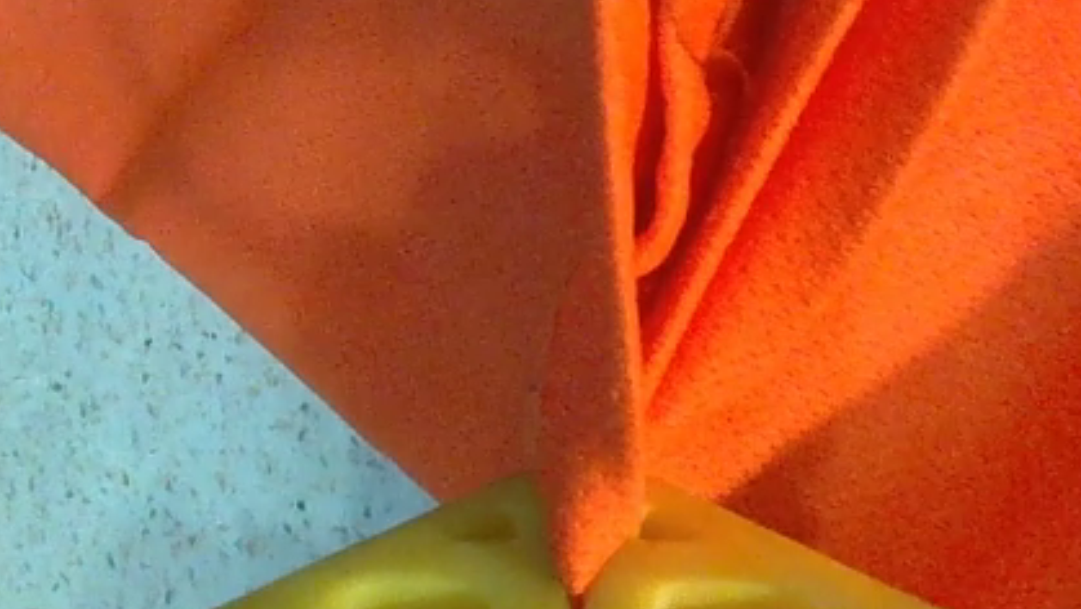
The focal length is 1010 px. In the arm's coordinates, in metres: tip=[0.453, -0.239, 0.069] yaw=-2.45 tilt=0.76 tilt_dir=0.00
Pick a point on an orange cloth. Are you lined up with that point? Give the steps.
Orange cloth: pixel (759, 37)
Going straight down, the gripper lands at: (699, 473)
Gap right in the picture ≈ 0.006 m
Gap up in the picture ≈ 0.048 m
Picture right, in the arm's axes = (cos(yaw), sin(yaw)) = (cos(-2.45), sin(-2.45)) = (-0.770, -0.638)
Picture up, in the arm's axes = (-sin(yaw), cos(yaw)) = (0.638, -0.770)
Move = gap right × picture right + gap up × picture up = 0.006 × (-0.770, -0.638) + 0.048 × (0.638, -0.770) = (0.026, -0.041) m
New position = tip + move = (0.453, -0.239) + (0.026, -0.041) = (0.479, -0.280) m
Distance to move = √(0.026² + (-0.041)²) = 0.049 m
Lined up (within 0.02 m)? 0.049 ≥ 0.02, so no
